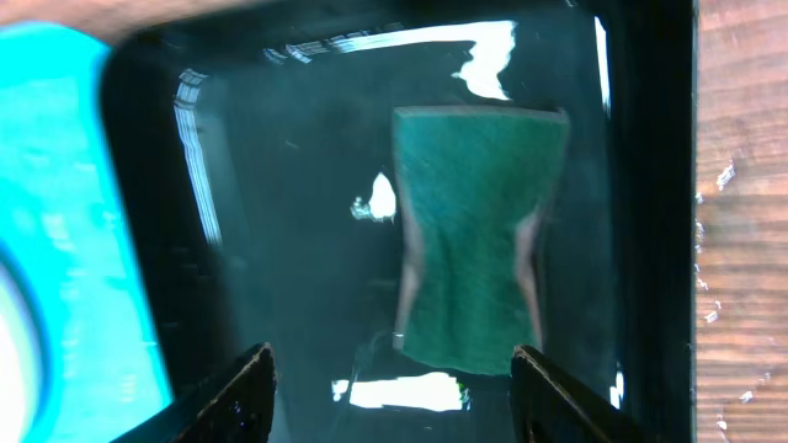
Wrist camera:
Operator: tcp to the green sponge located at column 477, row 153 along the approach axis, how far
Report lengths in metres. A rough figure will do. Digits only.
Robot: 0.06
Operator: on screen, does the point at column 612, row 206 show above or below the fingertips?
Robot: above
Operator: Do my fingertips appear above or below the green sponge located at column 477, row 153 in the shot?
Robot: below
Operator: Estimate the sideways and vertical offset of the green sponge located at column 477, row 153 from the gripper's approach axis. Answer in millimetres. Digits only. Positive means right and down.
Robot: 29, -35
